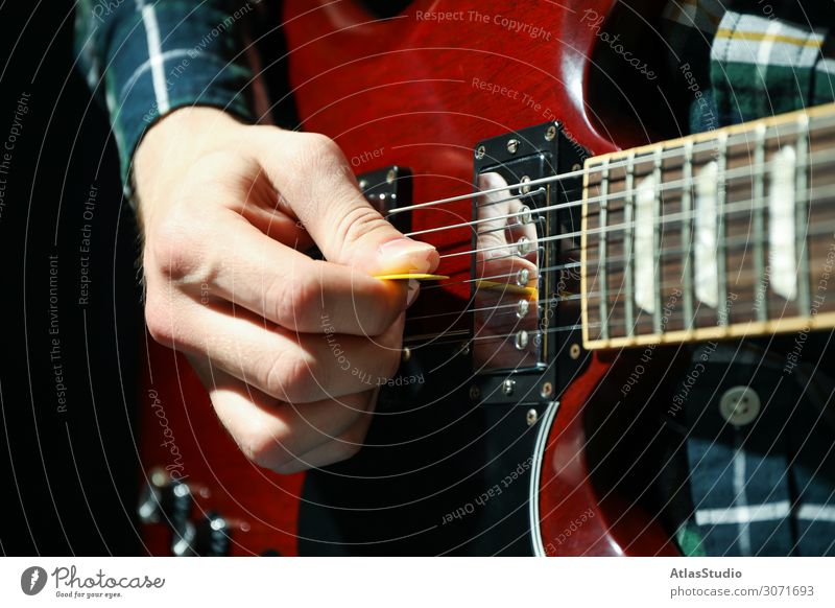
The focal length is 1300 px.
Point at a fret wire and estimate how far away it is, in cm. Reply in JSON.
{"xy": [803, 215], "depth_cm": 35.3}
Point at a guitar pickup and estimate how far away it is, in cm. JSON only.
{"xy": [525, 260], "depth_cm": 41.8}
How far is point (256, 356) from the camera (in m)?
0.425
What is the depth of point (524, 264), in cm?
41.9
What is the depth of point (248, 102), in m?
0.516
